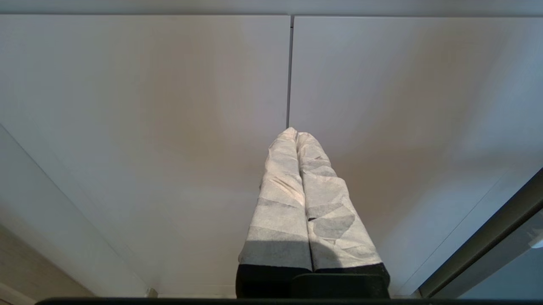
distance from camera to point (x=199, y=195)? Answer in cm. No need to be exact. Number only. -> 61
